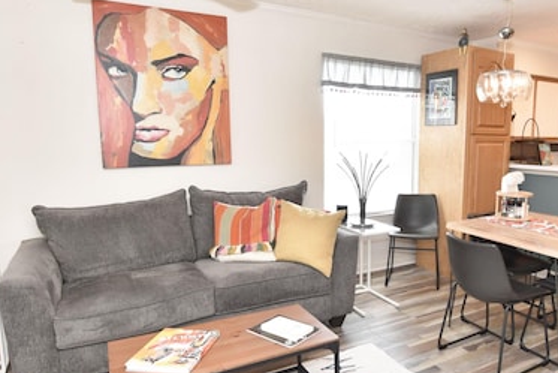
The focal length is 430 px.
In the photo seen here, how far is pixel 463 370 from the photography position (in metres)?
2.38

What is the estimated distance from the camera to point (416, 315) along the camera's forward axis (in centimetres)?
316

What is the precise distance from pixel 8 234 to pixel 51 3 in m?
1.52

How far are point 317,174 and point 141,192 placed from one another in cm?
145

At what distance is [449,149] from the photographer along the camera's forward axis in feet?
12.7

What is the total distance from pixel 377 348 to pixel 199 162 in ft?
6.23

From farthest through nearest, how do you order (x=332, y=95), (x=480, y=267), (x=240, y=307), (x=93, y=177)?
1. (x=332, y=95)
2. (x=93, y=177)
3. (x=240, y=307)
4. (x=480, y=267)

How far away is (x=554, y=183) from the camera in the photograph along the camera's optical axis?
149 inches

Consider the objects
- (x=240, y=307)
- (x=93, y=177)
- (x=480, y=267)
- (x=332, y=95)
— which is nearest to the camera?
(x=480, y=267)

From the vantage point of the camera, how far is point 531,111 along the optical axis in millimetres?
4434

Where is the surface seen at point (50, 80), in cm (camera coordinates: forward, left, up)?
(311, 146, 69)

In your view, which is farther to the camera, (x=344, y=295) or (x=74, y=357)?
(x=344, y=295)

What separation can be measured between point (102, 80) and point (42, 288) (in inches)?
58.6

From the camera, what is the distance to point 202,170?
352 centimetres

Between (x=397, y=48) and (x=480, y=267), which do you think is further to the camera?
(x=397, y=48)

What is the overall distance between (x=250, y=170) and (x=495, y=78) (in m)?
2.02

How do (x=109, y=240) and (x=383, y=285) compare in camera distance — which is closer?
(x=109, y=240)

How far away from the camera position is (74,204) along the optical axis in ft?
10.6

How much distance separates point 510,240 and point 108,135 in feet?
9.13

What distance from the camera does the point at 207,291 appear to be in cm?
266

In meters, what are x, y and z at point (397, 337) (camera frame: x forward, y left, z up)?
(2.82, -0.81, -1.03)

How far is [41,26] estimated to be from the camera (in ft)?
10.0

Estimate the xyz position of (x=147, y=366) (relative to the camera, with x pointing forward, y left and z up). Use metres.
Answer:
(1.78, 0.50, -0.70)
